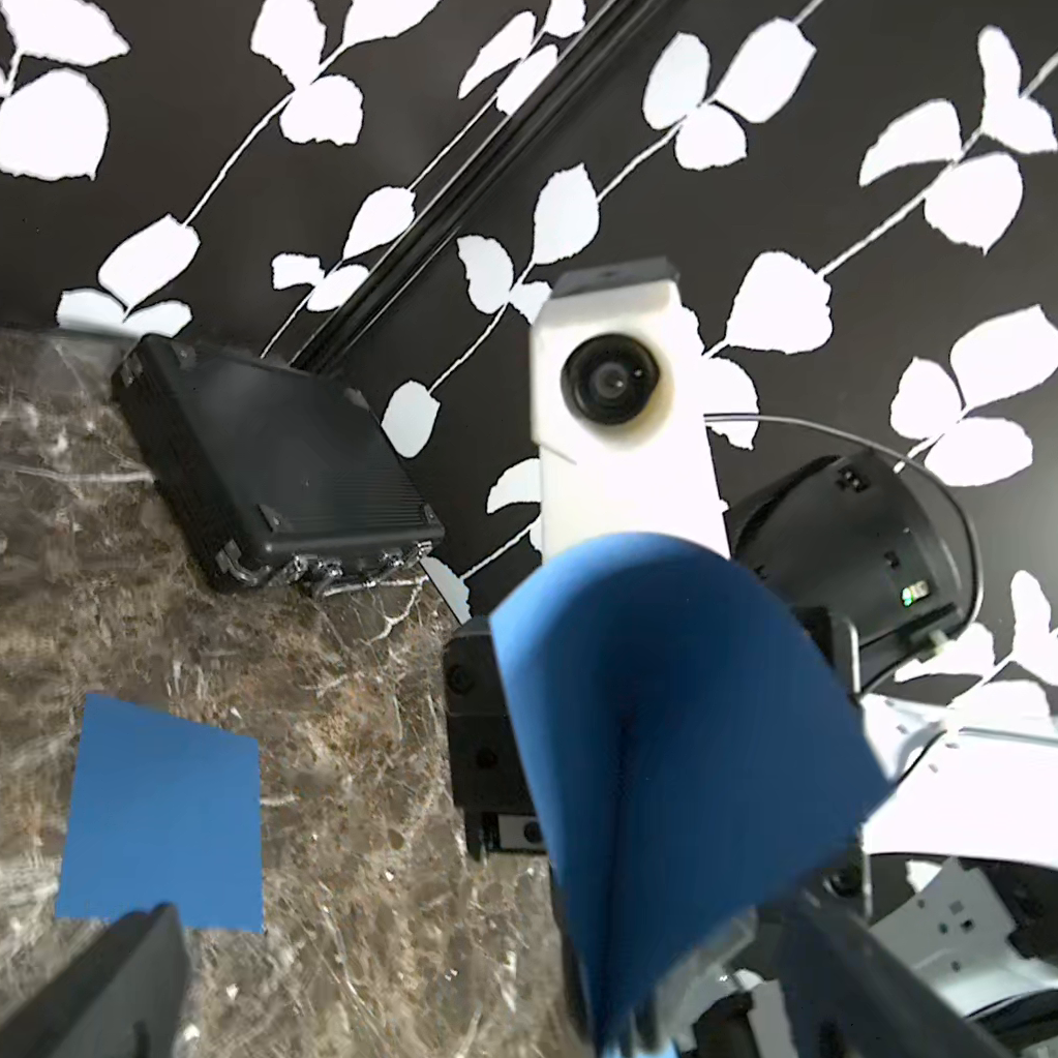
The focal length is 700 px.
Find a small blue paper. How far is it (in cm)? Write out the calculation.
Pixel: (164, 779)
Endpoints: (71, 805), (259, 819)
Size in the image = sqrt((259 - 71)^2 + (819 - 805)^2) = 189 px
True size ≈ 11.1 cm
Depth = focal length * true size / size in the image = 700 * 11.1 / 189 = 41.1 cm
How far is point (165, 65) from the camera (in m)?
0.478
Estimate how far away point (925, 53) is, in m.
0.655
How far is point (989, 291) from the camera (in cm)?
66.2
